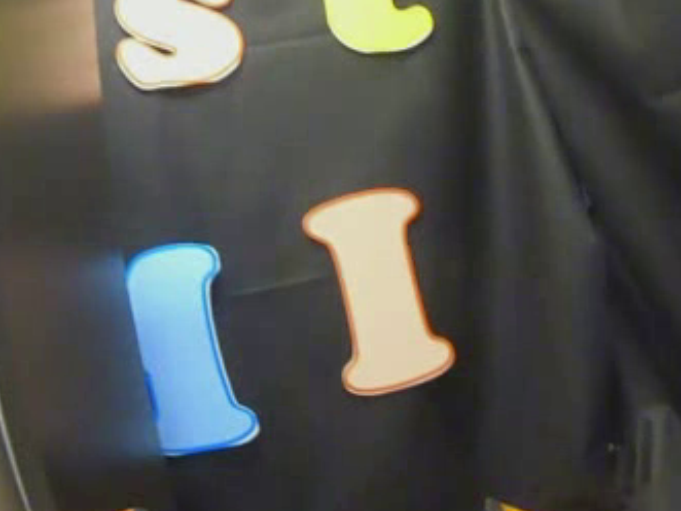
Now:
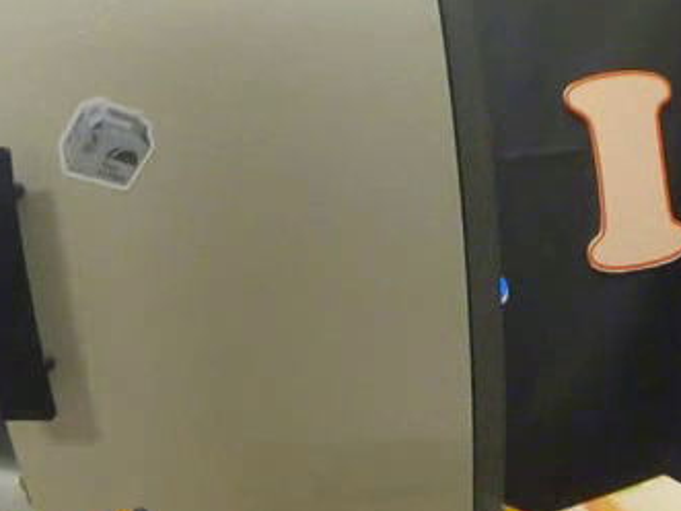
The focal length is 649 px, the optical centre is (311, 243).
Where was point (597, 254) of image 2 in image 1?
[352, 378]
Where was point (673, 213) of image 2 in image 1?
[431, 328]
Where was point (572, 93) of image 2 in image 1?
[311, 221]
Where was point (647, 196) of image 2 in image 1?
[400, 315]
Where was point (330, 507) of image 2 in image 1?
out of view
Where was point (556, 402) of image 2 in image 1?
out of view
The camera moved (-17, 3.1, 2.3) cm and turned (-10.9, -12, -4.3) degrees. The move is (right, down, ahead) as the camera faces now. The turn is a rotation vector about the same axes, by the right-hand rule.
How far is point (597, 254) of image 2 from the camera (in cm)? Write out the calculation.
Match in image 1: (352, 378)
Lens distortion: too large to triangulate
Estimated depth ≈ 83.2 cm
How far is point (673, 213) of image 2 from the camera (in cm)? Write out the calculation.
Match in image 1: (431, 328)
Lens distortion: too large to triangulate
Estimated depth ≈ 82.7 cm
